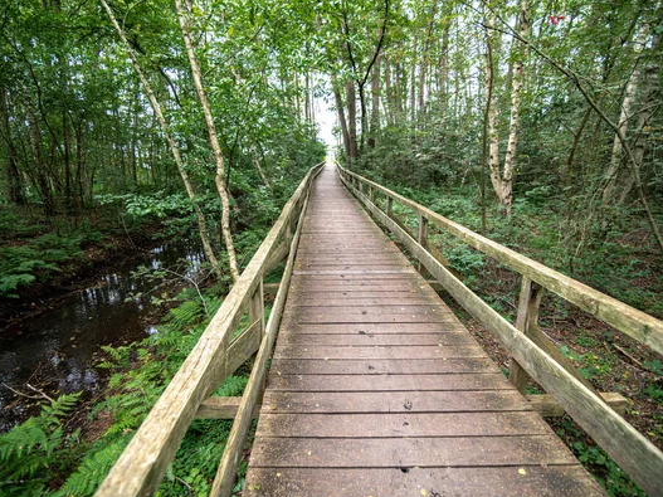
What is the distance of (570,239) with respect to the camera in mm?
5186

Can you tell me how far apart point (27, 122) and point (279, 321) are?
1330 cm

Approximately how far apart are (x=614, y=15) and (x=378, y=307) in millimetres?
4596

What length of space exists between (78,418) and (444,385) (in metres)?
4.86

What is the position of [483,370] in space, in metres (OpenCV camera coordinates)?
(1.27, 1.02, 2.67)

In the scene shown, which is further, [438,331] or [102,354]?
[102,354]

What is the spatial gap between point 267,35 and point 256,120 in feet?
4.88

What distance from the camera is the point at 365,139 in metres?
16.5

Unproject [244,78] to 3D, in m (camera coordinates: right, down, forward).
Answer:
(-1.87, -3.62, 6.53)

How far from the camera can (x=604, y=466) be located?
2641 mm

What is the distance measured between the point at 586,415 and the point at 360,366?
1.48 m

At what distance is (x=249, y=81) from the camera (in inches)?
223

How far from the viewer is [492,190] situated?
11015mm

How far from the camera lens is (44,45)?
7.84 meters

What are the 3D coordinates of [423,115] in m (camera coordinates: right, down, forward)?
(3.69, -5.41, 12.79)

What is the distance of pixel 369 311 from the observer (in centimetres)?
369

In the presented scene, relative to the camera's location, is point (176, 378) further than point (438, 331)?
No

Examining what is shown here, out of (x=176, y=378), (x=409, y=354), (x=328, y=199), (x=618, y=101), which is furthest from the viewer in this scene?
(x=328, y=199)

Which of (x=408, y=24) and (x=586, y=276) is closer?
(x=586, y=276)

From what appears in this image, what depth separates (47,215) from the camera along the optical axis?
10282 mm

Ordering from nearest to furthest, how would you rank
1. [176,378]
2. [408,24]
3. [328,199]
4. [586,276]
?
[176,378] → [586,276] → [408,24] → [328,199]

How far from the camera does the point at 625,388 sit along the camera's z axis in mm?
3511

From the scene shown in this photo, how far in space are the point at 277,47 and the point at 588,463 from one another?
706 centimetres
